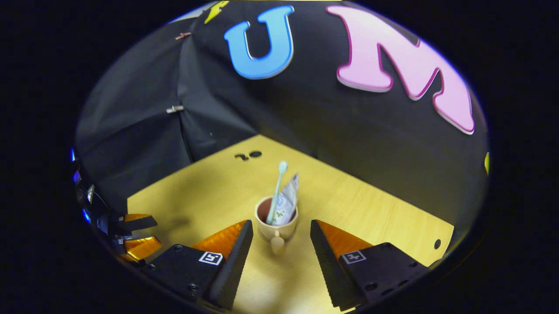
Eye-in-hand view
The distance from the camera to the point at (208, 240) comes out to 3.4 in.
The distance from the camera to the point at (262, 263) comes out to 8.5 in.
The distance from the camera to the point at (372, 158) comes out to 12.7 in.
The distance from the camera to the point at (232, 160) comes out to 22.4 in.
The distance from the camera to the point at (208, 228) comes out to 11.6 in.
